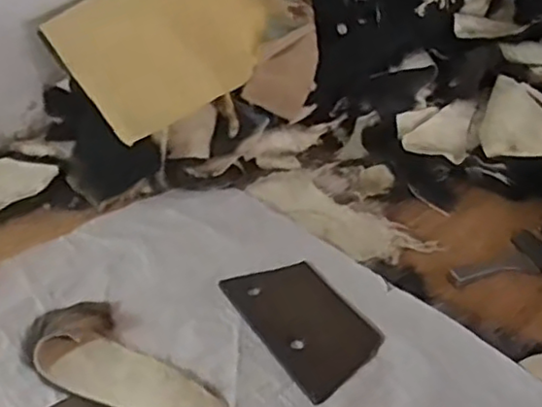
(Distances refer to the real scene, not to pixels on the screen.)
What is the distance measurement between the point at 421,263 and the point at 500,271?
0.301 feet

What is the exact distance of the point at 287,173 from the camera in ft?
2.787

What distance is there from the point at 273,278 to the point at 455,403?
0.769 ft

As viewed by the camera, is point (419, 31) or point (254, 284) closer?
point (254, 284)

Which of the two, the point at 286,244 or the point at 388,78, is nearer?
the point at 286,244

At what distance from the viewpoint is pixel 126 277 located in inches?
27.76

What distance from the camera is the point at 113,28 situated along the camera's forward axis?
0.760 m

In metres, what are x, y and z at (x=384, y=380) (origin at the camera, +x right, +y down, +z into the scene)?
(0.107, 0.166, 0.599)

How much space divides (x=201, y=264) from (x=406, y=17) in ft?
1.376

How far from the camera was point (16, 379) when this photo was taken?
616mm

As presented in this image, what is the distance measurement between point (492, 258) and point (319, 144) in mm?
281

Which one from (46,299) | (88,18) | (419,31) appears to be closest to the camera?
(46,299)

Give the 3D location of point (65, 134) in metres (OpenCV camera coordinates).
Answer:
(-0.230, -0.080, 0.834)

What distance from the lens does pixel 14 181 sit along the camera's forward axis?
2.656 feet

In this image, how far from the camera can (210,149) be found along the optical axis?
0.842 m

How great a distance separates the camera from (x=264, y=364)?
24.38 inches

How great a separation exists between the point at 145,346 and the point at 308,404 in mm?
166

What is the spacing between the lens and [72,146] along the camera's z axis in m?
0.831

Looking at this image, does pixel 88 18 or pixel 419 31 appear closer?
pixel 88 18

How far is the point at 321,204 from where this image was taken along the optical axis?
2.562 feet

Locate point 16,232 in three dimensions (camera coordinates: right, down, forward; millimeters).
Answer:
(-269, 33, 791)

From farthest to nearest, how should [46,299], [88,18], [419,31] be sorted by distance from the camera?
[419,31], [88,18], [46,299]

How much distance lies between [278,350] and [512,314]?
0.844ft
